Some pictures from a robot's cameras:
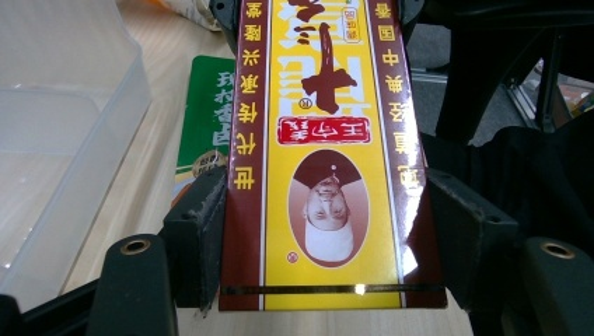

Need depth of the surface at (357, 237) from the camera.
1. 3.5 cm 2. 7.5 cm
2.
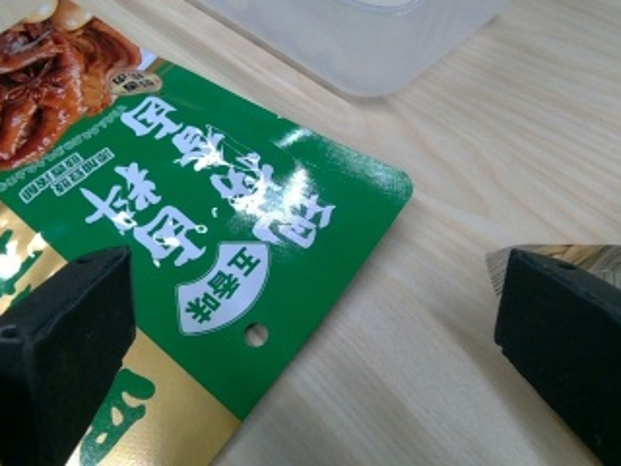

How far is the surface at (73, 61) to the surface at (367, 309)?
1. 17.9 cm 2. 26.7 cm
1.
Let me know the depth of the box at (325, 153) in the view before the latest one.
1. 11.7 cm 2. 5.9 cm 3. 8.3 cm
3.
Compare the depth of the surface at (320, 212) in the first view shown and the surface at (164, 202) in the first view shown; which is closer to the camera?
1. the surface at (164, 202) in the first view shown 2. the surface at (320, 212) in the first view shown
2.
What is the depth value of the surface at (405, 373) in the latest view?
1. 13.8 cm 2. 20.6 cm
1.
